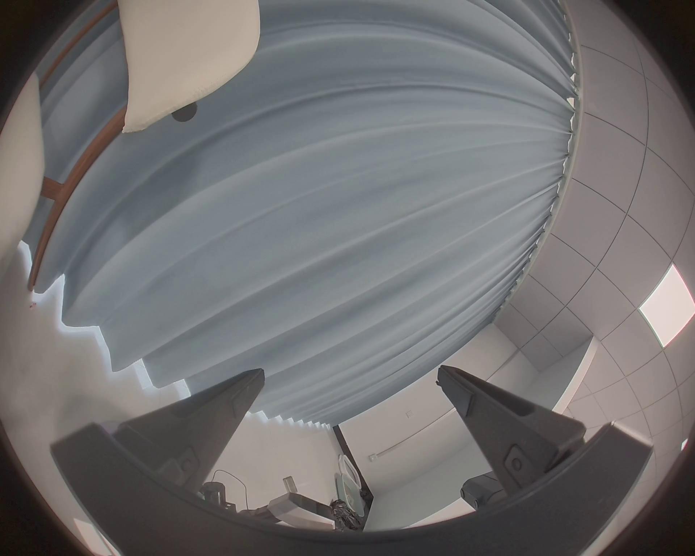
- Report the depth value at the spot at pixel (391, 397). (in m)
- 2.147 metres.
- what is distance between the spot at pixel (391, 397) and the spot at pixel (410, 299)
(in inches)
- It's about 81.9 inches.
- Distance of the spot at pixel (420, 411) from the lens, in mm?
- 1957 millimetres, roughly.
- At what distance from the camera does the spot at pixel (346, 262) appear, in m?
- 0.522 metres.
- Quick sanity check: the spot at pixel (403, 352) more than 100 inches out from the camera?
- no
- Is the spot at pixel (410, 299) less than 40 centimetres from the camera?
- no
